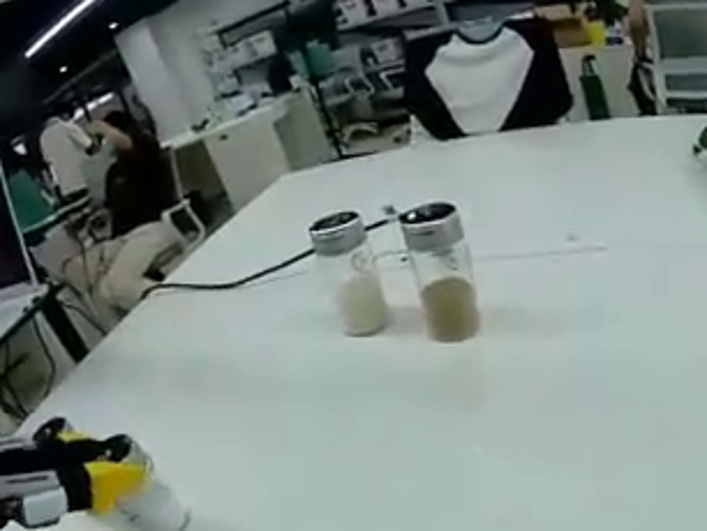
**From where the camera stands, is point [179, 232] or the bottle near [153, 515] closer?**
the bottle near [153, 515]

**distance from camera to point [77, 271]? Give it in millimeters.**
around 1970 mm

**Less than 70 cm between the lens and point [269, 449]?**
yes

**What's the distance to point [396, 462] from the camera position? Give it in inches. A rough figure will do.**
around 14 in

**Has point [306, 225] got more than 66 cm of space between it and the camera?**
yes

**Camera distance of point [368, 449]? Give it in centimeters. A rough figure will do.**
around 37 cm

